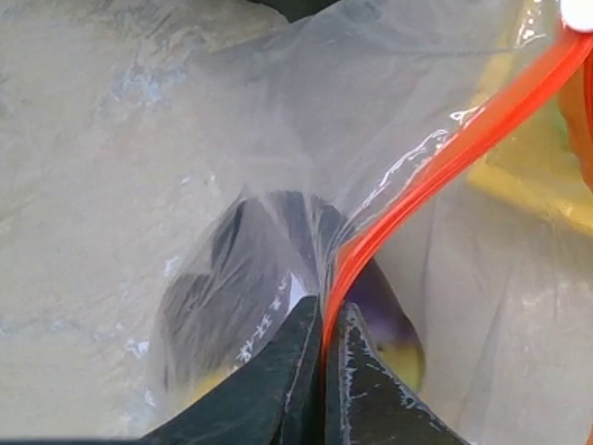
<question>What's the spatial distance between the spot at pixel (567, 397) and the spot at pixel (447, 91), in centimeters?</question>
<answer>24.6cm</answer>
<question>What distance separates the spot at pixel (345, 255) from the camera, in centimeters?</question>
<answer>12.7cm</answer>
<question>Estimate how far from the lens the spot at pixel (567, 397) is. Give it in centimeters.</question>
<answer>33.1cm</answer>
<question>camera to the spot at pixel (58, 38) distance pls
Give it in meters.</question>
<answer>0.462m</answer>
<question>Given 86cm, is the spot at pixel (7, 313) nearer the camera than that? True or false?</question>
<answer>True</answer>
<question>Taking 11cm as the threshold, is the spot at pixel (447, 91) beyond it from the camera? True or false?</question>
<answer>True</answer>
